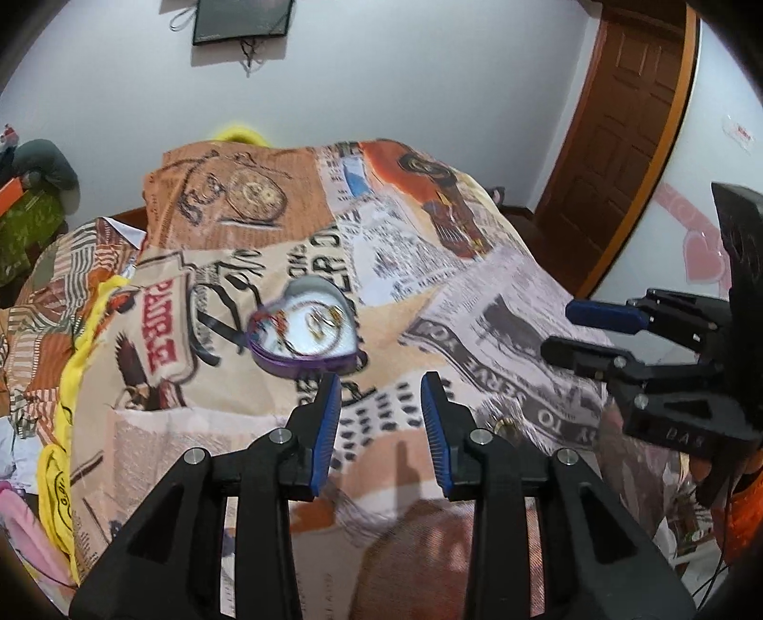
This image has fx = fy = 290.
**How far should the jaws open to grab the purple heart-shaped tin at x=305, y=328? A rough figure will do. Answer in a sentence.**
I'd estimate 10 centimeters.

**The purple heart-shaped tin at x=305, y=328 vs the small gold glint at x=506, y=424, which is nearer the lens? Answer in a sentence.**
The small gold glint is closest.

